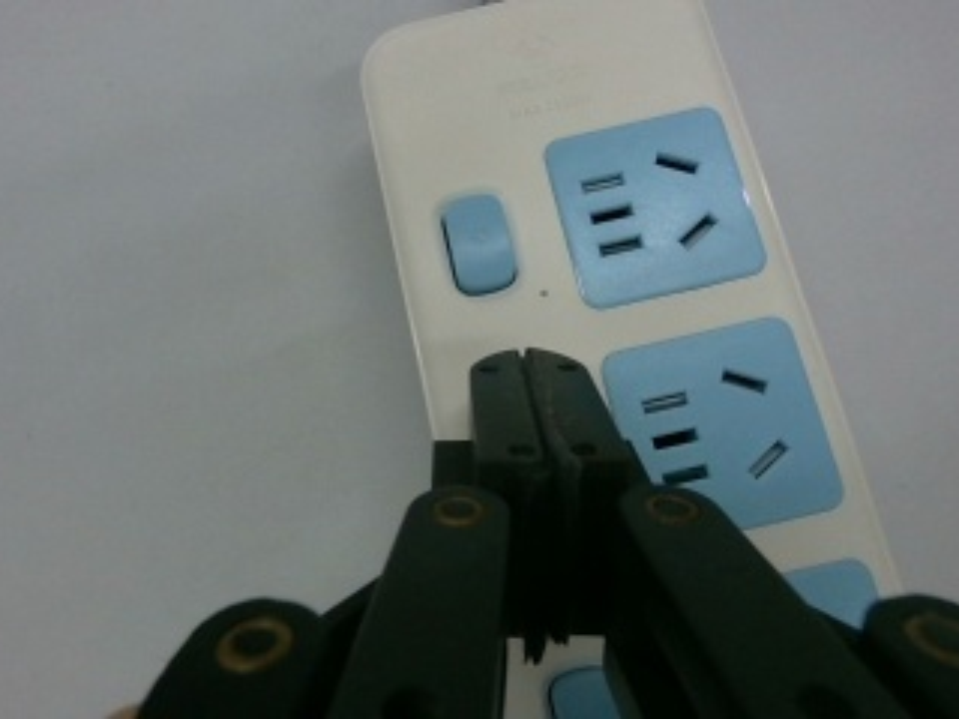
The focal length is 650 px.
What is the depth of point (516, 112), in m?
0.125
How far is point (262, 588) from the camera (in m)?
0.138
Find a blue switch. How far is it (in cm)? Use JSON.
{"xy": [478, 229], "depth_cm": 11.9}
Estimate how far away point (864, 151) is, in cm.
15.2
